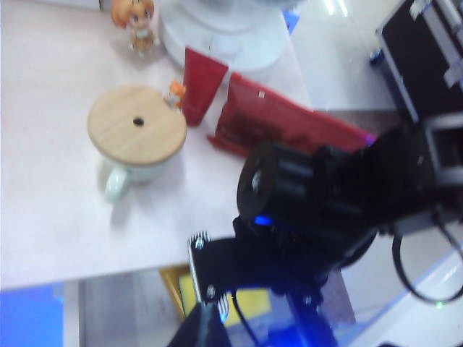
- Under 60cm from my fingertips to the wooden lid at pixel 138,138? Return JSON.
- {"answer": true}
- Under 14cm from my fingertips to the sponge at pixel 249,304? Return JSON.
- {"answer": false}
